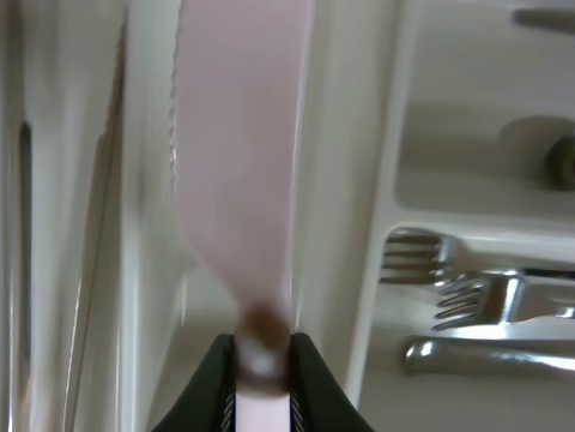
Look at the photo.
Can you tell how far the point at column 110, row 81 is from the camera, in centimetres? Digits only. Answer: 15.8
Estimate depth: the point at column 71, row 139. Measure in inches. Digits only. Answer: 6.3
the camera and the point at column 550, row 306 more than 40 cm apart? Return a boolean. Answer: false
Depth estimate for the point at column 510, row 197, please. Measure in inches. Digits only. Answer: 7.5
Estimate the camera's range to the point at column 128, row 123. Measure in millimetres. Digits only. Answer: 153
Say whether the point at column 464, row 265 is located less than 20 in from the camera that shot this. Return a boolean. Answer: true
